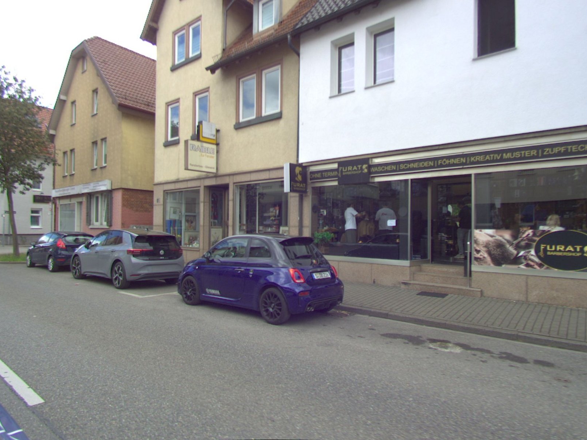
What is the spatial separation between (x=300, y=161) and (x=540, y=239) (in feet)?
20.0

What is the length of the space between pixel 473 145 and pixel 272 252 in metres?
5.05

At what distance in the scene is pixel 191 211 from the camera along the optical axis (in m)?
17.3

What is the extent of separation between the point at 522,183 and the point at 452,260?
3.86 m

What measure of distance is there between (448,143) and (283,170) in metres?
4.86

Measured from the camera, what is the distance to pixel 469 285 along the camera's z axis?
8.26 meters

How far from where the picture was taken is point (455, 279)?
8420 millimetres

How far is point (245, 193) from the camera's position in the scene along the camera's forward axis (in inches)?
540

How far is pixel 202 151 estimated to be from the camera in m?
12.7

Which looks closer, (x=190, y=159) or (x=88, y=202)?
(x=190, y=159)

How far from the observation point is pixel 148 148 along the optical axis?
19.1m

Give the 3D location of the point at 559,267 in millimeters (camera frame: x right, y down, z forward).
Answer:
(4989, 863, 7157)

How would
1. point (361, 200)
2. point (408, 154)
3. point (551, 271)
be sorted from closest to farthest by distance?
point (551, 271), point (408, 154), point (361, 200)

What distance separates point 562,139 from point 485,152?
1.27m

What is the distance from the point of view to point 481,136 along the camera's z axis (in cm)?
788

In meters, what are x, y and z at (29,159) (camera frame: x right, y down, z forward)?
(-13.44, -2.98, 17.96)

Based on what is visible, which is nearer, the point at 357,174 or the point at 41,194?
the point at 357,174

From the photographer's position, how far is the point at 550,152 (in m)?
7.18

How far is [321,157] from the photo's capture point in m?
10.4

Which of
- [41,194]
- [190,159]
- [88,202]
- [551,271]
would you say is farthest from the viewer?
[41,194]

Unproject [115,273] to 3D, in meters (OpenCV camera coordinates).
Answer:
(-4.65, 1.37, 9.35)

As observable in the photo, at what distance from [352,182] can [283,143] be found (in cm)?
294

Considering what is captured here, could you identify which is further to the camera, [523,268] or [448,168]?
[448,168]
